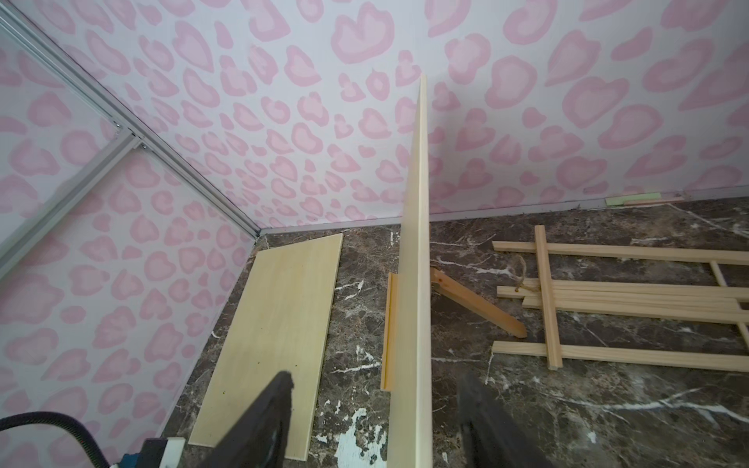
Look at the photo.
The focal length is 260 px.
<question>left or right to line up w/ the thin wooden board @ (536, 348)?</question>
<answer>right</answer>
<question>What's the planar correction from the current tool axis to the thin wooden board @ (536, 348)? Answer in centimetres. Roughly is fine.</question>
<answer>24 cm to the right; 23 cm down</answer>
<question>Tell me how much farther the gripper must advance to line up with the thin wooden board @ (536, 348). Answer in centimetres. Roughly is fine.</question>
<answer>22 cm</answer>
